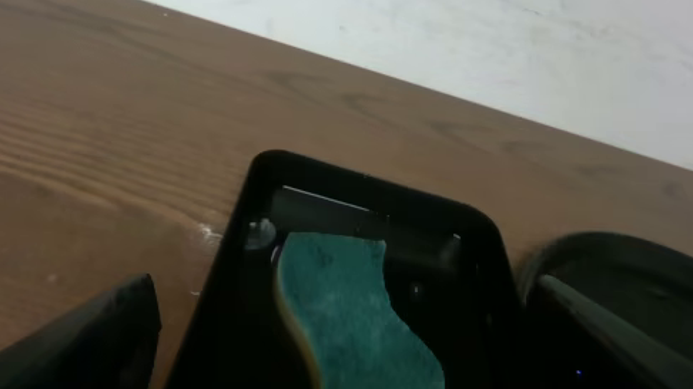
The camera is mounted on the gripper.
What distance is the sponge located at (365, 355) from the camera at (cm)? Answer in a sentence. From where the picture was taken, the sponge located at (365, 355) is about 23.7 centimetres away.
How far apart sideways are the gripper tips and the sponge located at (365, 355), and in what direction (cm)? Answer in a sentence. To be in line with the sponge located at (365, 355), the fingertips should slide 1.2 centimetres right.
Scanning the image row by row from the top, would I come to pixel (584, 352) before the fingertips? No.
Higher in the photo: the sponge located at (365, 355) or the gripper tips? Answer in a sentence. In the photo, the gripper tips appear higher than the sponge located at (365, 355).
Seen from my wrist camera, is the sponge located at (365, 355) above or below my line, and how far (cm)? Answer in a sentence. In the gripper frame, the vertical correction needed to align with the sponge located at (365, 355) is 13.2 centimetres down.
